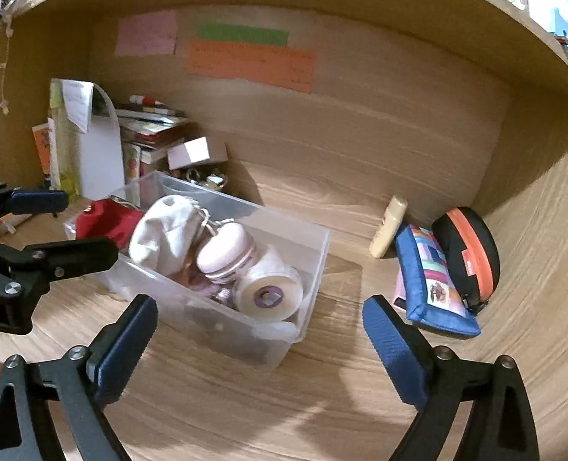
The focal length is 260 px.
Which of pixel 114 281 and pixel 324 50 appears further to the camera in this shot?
pixel 324 50

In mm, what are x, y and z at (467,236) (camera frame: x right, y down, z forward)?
(237, 9, 275)

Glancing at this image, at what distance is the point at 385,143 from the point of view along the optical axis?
1.175 ft

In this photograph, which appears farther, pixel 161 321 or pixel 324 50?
pixel 324 50

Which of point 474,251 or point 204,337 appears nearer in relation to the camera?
point 204,337

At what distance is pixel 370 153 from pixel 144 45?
1.429ft

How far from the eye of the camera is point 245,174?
42.9 cm

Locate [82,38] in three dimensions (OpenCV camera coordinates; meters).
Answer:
(-0.391, -0.391, 0.291)

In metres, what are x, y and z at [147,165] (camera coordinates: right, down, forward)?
(-0.199, -0.096, 0.336)

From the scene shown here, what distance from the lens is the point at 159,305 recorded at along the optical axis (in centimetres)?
21.3

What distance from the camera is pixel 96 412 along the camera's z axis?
0.041 m

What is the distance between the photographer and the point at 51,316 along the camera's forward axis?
184 mm

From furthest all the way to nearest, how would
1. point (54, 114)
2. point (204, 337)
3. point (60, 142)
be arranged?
point (60, 142) > point (54, 114) > point (204, 337)

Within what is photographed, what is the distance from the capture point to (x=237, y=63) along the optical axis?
0.335 m

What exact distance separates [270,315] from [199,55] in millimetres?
395

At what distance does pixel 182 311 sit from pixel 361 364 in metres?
0.188

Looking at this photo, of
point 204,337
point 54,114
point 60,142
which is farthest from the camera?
point 60,142

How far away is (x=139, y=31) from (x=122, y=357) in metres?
0.515

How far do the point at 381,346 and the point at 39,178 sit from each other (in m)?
0.580

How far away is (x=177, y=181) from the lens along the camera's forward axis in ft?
1.062

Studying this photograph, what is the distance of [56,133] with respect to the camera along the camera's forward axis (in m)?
0.269

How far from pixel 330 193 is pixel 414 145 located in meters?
0.159

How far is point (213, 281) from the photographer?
0.799 feet
